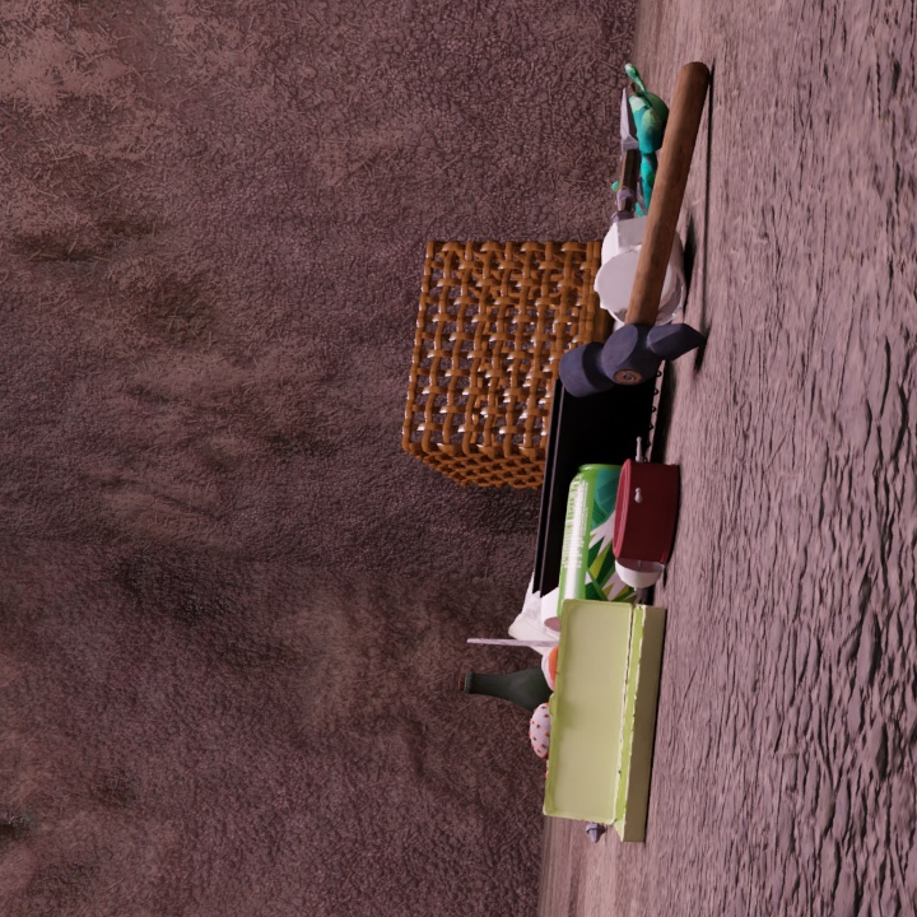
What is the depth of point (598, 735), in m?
0.94
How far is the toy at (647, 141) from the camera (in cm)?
142.1
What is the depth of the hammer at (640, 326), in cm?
96.1
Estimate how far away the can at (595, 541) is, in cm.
108.3
